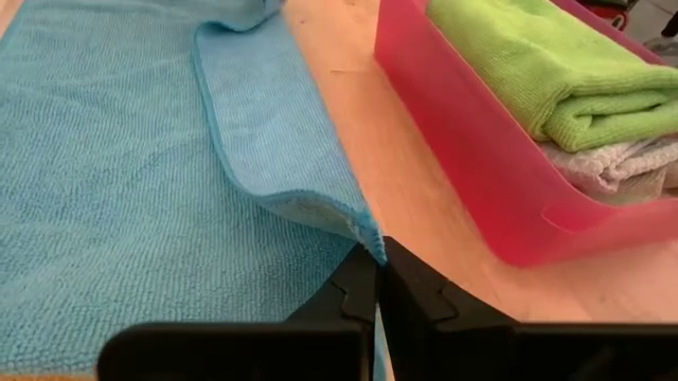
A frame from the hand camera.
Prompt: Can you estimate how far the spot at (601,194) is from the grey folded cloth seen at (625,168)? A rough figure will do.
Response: Measured in 3D, the distance from the grey folded cloth seen at (625,168) to the spot at (601,194) is 2 cm.

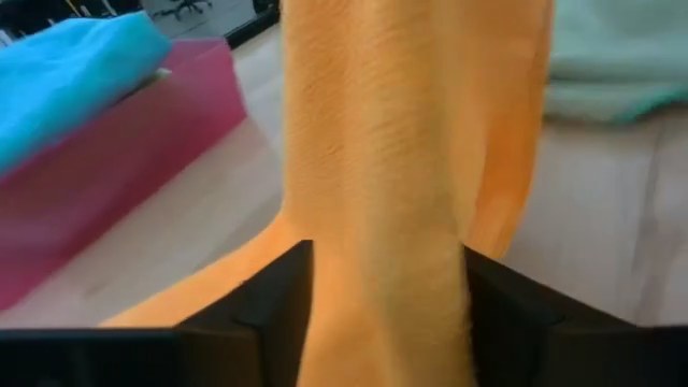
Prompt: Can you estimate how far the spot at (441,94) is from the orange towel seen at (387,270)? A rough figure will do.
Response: Measured in 3D, the distance from the orange towel seen at (387,270) to the spot at (441,94) is 5 cm.

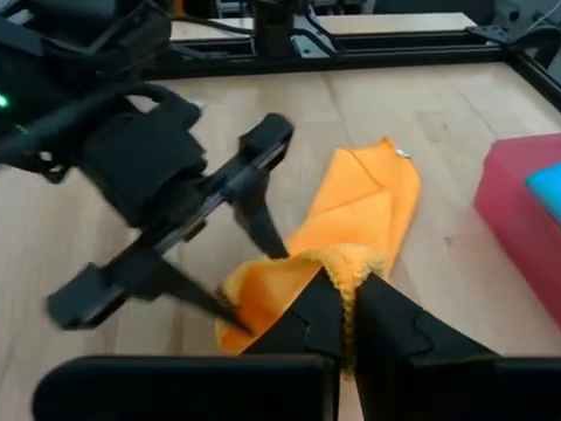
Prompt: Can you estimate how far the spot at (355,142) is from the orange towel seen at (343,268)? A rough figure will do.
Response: Measured in 3D, the distance from the orange towel seen at (343,268) to the spot at (355,142) is 36 cm.

